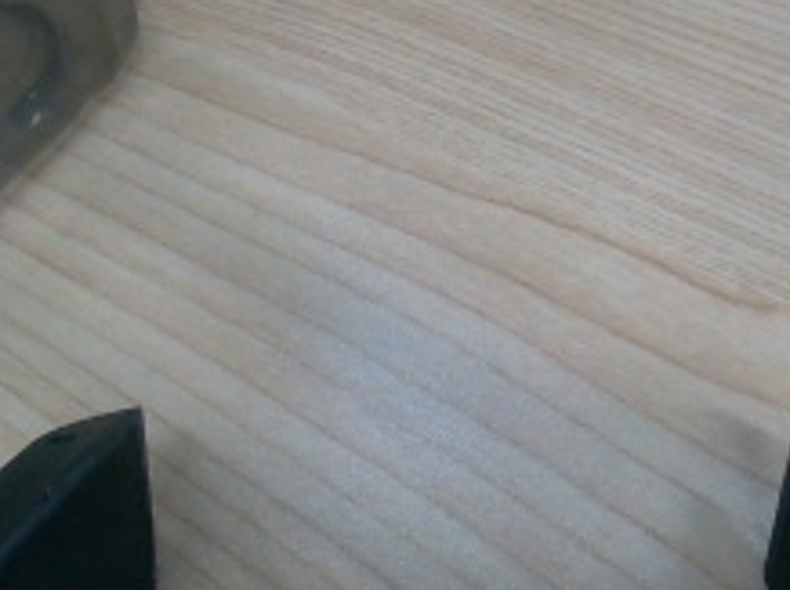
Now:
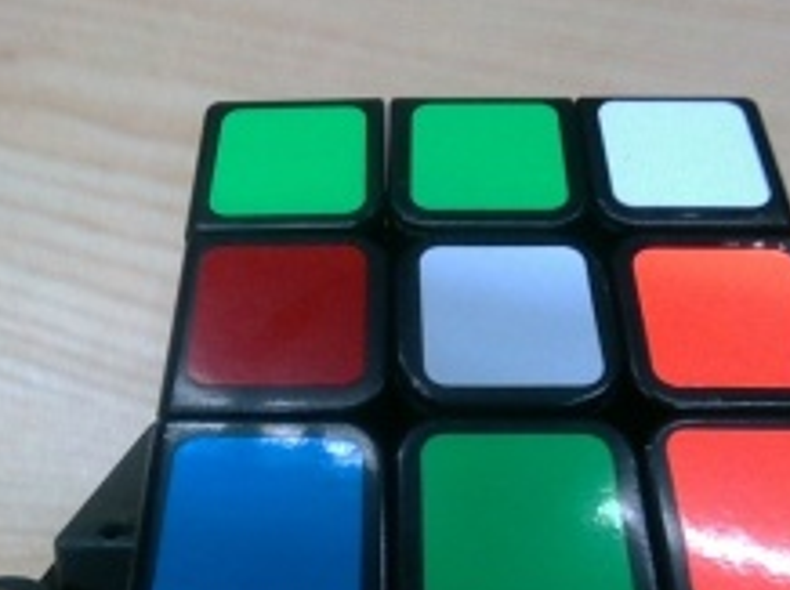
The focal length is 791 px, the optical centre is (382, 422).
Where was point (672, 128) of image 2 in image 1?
out of view
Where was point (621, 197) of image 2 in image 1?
out of view
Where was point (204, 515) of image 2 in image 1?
moved
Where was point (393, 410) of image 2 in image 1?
moved
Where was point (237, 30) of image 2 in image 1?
out of view
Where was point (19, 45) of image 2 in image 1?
[765, 284]
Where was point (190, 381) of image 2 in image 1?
moved
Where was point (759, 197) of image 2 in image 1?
out of view
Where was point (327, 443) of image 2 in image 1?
out of view
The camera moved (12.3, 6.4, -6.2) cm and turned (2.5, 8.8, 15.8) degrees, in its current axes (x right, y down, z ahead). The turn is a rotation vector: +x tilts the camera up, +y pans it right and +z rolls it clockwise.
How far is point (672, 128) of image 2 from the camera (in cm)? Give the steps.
In image 1: out of view, so can't triangulate
Depth ≈ 7.0 cm
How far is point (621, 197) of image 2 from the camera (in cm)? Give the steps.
In image 1: out of view, so can't triangulate
Depth ≈ 6.7 cm
